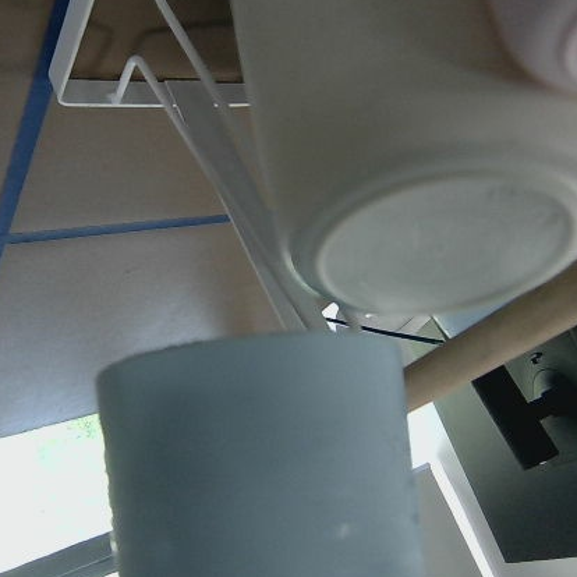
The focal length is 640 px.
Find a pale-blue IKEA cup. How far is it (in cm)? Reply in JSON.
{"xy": [255, 470], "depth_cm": 9.8}
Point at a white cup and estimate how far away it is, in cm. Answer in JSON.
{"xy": [422, 163], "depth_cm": 9.7}
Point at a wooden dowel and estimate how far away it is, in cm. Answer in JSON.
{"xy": [548, 304], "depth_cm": 16.0}
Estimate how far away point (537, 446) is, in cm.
63.0
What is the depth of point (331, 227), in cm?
11.0
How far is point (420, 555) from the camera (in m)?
0.12
